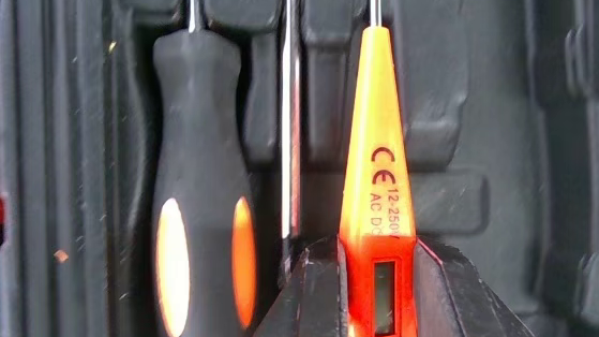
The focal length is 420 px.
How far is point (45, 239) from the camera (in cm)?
8.4
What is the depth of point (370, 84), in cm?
9.9
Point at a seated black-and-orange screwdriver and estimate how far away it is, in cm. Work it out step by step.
Position in the image: (203, 259)
Endpoints: (156, 180), (246, 176)
Size in the image = √((246 − 156)² + (180 − 176)²) = 90 px
Real size ≈ 2.0 cm
Distance = focal length × real size / size in the image = 420 × 2.0 / 90 = 9.3 cm
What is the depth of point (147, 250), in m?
0.096
